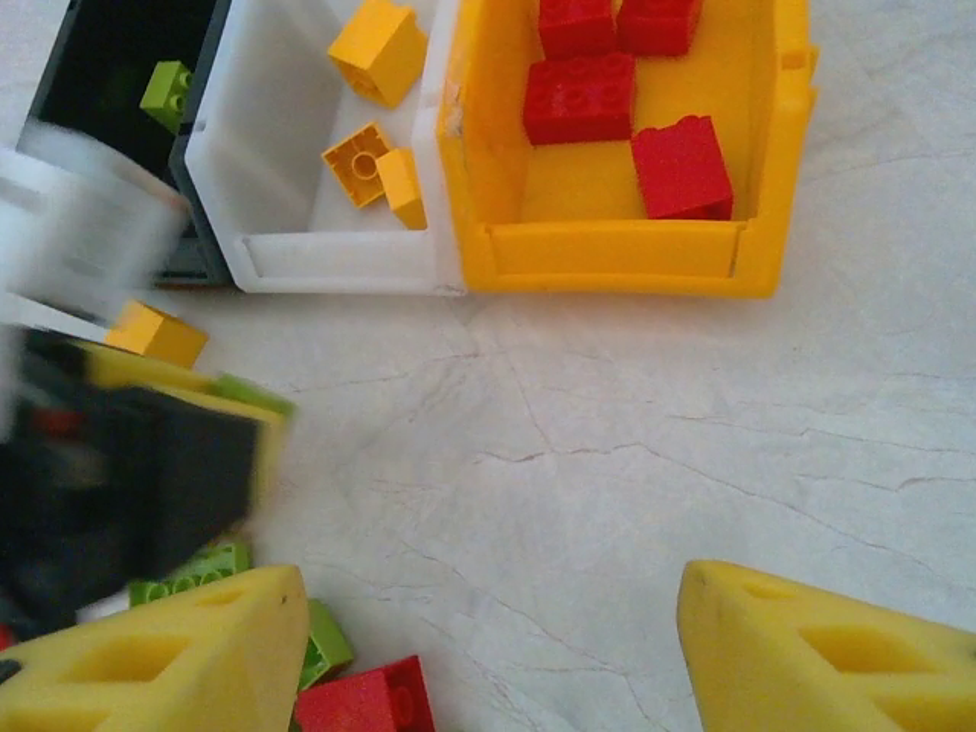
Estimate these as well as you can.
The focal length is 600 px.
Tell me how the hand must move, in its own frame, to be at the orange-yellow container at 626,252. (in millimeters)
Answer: right 52mm, up 13mm, forward 152mm
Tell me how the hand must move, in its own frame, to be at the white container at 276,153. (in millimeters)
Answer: left 105mm, up 37mm, forward 247mm
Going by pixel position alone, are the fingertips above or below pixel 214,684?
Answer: above
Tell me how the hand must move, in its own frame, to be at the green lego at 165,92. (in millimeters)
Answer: left 189mm, up 64mm, forward 316mm
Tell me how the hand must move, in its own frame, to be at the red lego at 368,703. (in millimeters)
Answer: left 43mm, down 134mm, forward 73mm
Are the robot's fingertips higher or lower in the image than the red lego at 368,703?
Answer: higher
